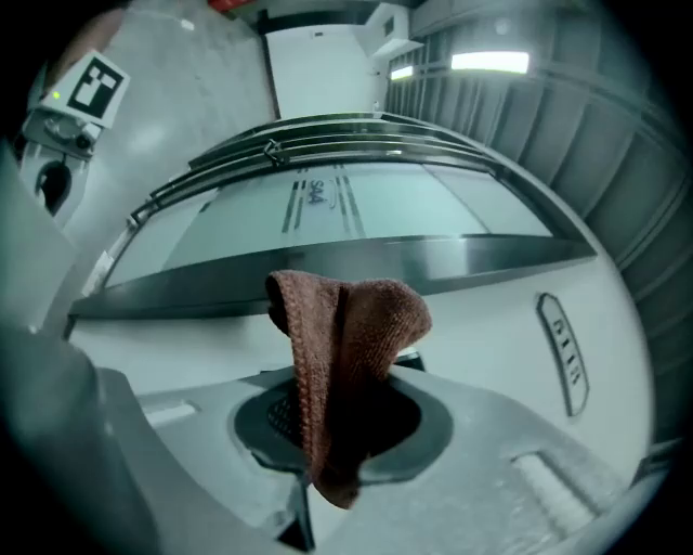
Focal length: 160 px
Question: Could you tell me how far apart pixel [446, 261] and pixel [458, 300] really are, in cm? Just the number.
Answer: 6.7

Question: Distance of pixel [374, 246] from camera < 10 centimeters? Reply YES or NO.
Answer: NO

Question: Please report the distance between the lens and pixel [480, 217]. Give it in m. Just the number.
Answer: 0.474

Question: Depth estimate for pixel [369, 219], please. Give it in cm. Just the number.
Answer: 45.4

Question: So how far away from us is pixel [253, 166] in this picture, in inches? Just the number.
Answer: 29.1

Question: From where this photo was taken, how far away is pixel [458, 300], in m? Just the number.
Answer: 0.236

